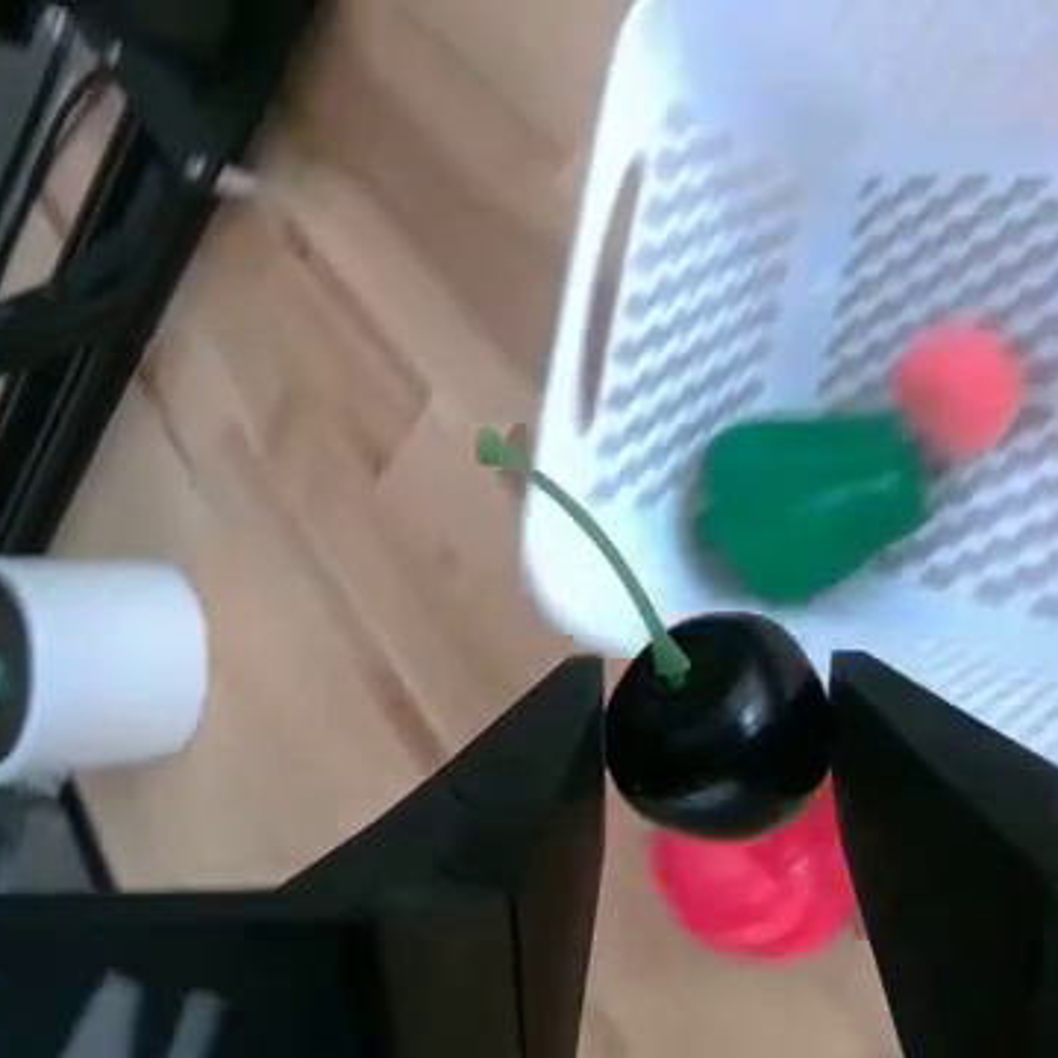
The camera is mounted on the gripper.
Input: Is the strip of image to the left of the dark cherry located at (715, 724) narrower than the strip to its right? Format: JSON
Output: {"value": "no"}
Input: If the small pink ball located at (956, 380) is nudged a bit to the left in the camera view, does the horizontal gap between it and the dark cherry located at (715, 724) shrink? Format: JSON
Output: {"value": "yes"}
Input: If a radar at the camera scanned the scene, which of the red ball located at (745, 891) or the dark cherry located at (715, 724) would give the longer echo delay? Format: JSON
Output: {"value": "the red ball"}
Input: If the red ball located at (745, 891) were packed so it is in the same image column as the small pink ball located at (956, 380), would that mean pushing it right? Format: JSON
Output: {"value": "yes"}
